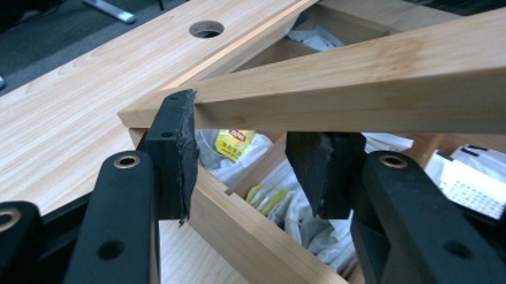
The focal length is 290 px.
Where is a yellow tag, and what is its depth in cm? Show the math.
Location: (233, 139)
Opposite edges: (218, 133), (245, 146)
Size in the image = sqrt((245 - 218)^2 + (146 - 133)^2) = 30 px
Physical size ≈ 2.1 cm
Depth = focal length * physical size / size in the image = 290 * 2.1 / 30 = 20.3 cm
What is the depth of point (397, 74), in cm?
6.1
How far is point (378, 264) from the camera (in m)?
0.065
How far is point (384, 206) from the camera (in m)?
0.062
